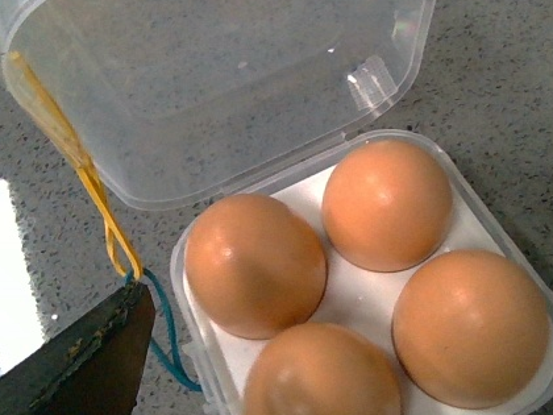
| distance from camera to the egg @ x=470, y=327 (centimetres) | 13 |
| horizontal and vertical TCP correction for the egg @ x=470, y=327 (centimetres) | right by 3, down by 3 |
